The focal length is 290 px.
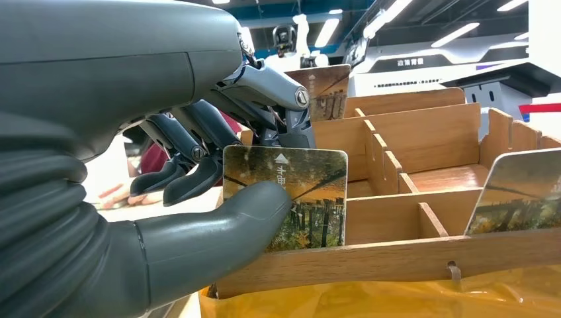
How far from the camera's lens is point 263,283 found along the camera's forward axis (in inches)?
4.04

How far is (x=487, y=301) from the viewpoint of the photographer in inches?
3.78

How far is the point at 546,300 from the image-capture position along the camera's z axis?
9.5cm

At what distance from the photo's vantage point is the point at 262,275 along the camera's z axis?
0.334 feet

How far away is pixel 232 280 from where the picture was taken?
10.2cm

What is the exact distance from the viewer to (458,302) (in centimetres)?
9.7

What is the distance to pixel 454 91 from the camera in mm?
215
